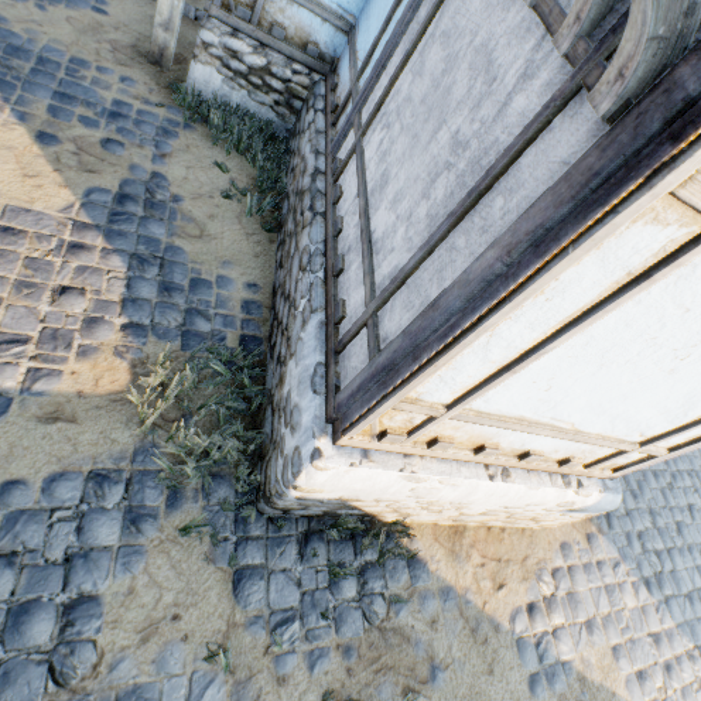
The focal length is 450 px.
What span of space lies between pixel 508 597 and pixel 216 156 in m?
5.77

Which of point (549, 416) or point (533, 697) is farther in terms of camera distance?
point (533, 697)

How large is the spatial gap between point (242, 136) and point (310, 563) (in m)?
4.78

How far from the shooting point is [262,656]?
10.8 feet

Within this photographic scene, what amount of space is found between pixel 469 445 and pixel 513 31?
8.92 feet

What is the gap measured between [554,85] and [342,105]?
3.42 metres

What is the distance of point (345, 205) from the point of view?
4020mm

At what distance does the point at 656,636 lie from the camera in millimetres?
4965

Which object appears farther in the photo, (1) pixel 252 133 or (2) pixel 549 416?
(1) pixel 252 133

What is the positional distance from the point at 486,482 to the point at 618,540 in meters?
3.08

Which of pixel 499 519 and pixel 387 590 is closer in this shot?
pixel 387 590

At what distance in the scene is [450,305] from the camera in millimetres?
2162

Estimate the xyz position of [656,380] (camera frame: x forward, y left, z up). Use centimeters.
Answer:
(265, -189, -18)

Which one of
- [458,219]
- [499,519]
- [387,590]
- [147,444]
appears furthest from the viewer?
[499,519]

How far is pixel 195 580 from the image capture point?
334cm

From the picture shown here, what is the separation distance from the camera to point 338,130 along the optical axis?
479cm

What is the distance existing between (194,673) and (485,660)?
7.79 feet

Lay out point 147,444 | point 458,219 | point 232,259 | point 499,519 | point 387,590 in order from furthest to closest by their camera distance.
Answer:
1. point 232,259
2. point 499,519
3. point 387,590
4. point 147,444
5. point 458,219

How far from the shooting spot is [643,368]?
2505 millimetres

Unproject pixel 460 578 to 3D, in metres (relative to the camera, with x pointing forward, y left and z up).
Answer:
(4.24, -1.02, -2.06)

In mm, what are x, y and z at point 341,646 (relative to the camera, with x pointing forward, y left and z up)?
(3542, 46, -2161)

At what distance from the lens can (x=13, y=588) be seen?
9.61 ft

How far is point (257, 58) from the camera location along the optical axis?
5400mm
